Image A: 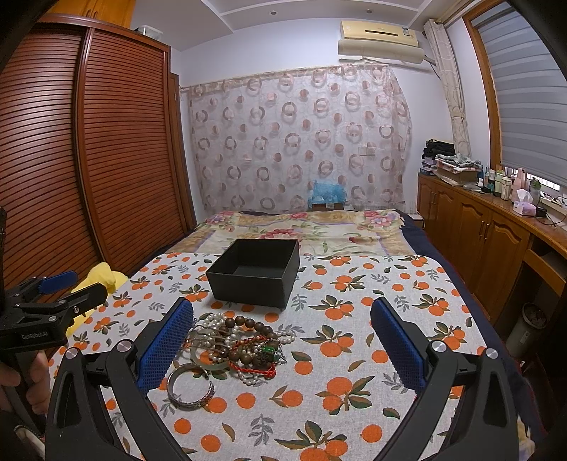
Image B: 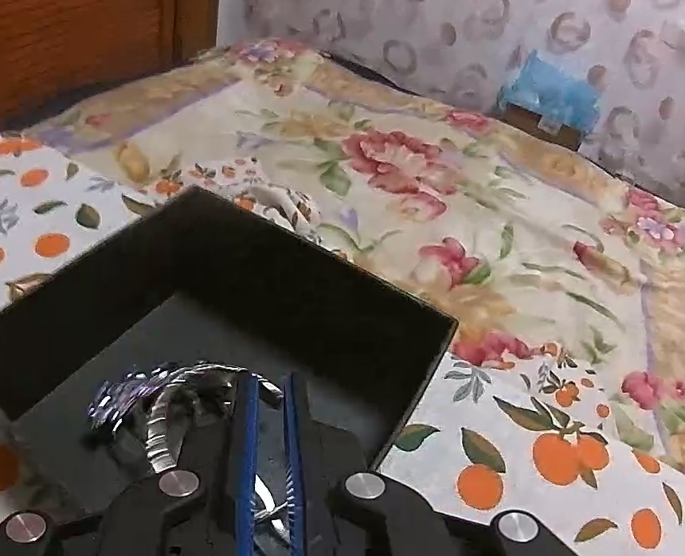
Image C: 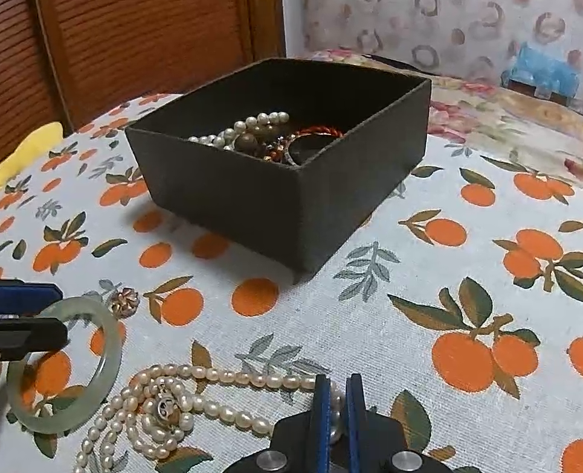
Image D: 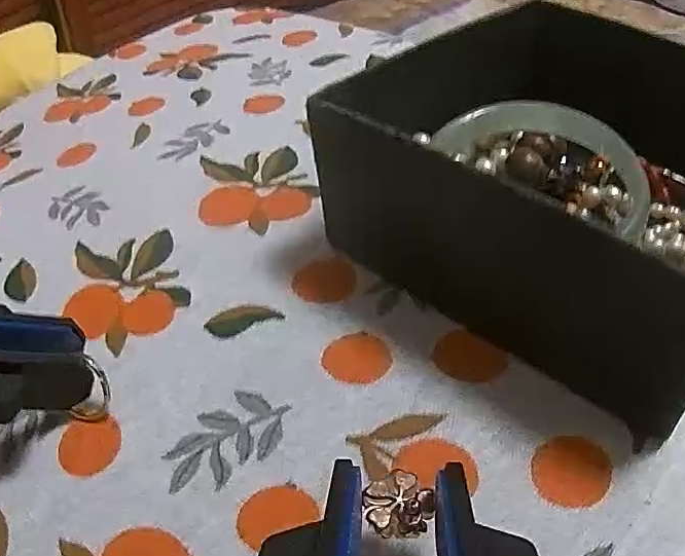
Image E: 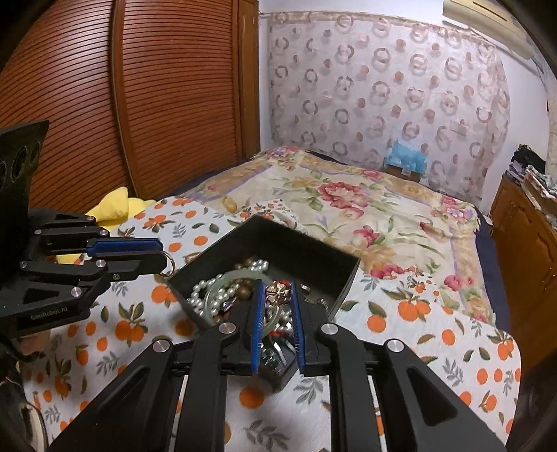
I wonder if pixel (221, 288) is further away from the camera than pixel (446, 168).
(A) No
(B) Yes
A
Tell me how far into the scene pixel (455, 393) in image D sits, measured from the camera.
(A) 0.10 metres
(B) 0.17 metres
B
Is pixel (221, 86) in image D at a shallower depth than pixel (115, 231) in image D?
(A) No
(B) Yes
A
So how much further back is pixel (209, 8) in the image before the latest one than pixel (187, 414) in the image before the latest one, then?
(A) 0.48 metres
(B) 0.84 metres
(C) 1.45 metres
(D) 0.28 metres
B
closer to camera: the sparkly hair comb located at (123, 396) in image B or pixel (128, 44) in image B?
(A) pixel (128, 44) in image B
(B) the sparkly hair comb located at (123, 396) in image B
B
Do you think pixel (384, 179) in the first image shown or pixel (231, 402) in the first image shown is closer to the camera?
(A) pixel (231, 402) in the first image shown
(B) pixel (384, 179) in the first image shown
A
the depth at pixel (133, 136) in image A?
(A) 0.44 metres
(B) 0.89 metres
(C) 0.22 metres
B
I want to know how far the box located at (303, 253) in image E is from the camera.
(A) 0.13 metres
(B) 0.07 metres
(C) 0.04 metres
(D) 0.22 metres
D
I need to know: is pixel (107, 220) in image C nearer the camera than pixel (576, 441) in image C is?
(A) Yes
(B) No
B
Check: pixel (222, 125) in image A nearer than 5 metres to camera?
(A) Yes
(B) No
A
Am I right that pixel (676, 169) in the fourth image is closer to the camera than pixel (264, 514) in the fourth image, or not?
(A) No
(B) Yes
A
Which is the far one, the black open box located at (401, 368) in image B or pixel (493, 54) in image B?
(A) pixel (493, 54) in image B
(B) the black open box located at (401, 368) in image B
A
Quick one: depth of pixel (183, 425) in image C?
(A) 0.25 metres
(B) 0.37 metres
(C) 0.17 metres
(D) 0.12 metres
D
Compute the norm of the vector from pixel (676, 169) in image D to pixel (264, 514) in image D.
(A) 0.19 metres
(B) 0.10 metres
A
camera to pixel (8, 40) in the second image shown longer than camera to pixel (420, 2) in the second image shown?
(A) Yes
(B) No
B
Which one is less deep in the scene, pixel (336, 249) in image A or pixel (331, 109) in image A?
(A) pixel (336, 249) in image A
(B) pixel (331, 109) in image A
A
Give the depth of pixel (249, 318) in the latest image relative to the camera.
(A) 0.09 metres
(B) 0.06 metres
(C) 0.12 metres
A
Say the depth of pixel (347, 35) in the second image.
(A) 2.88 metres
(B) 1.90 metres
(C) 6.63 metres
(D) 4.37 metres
B
